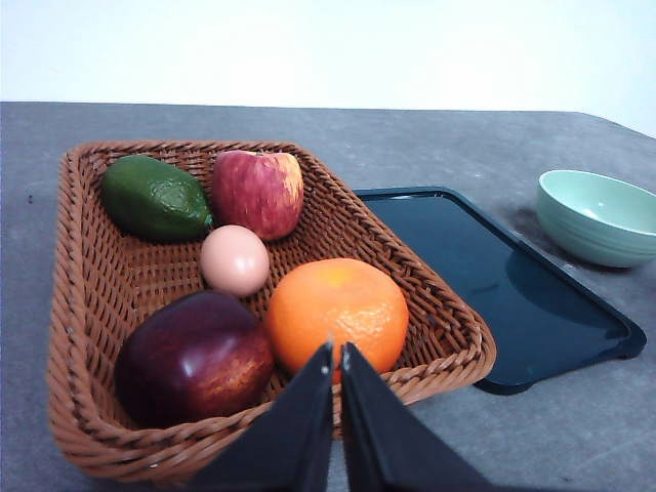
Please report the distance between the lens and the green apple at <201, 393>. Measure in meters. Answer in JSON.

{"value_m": null}

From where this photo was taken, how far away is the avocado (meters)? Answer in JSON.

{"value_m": 0.327}

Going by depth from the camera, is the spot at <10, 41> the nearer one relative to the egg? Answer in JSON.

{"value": false}

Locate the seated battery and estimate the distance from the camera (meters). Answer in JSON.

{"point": null, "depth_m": null}

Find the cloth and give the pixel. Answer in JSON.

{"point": null}

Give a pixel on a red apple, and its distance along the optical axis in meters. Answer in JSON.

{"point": [257, 191], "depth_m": 0.335}

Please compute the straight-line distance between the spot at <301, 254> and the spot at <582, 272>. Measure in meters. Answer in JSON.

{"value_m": 0.267}

